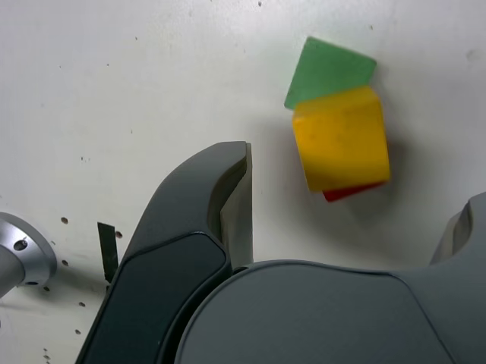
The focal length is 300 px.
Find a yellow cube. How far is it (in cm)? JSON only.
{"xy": [342, 148], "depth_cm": 16.4}
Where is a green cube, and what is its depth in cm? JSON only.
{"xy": [328, 68], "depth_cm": 19.4}
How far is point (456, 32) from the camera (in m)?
0.17
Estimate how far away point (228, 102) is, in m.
0.22
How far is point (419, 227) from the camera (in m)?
0.23
